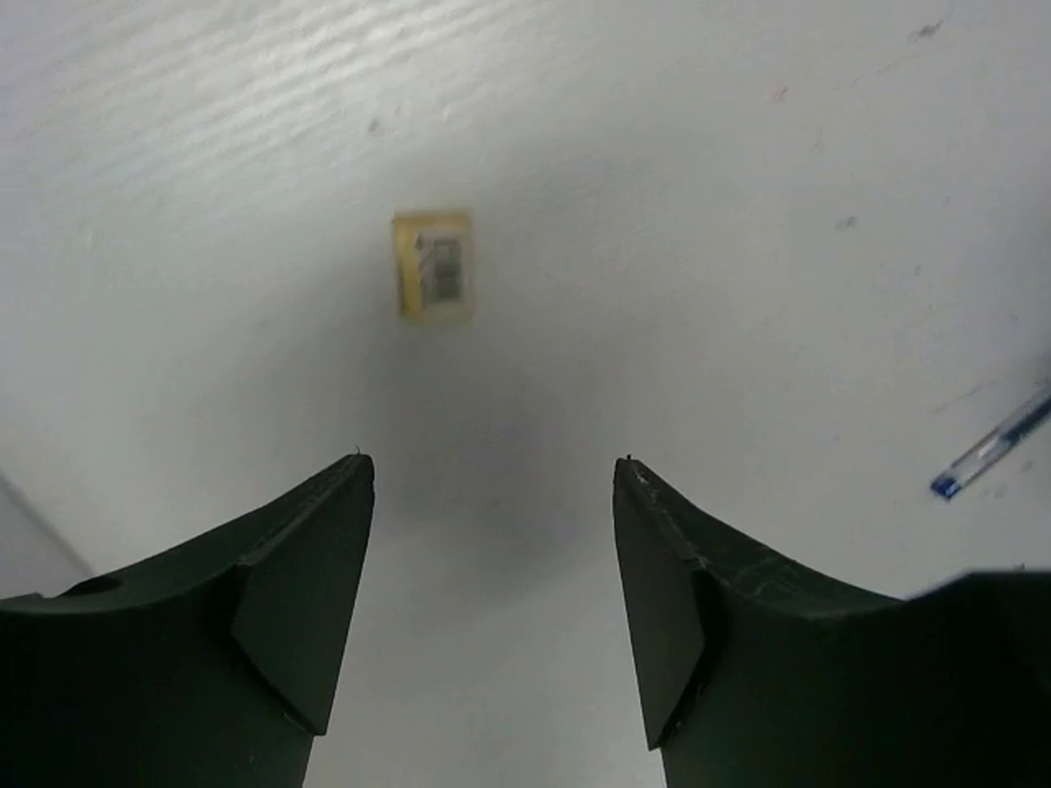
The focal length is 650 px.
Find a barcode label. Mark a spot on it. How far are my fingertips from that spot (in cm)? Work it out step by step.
Where the fingertips would meet: at (490, 472), depth: about 14.9 cm
Barcode label: at (439, 250), depth: about 19.4 cm
Forward = object depth - fingertip depth = 19.4 - 14.9 = 4.5 cm
Right of the fingertips: about -1.7 cm
Down from the fingertips: about -6.2 cm
Distance = sqrt(forward^2 + right^2 + down^2) = sqrt(4.5^2 + (-1.7)^2 + (-6.2)^2) = 7.8 cm
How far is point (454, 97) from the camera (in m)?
0.192
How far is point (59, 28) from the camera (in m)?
0.170
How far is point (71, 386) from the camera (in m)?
0.203
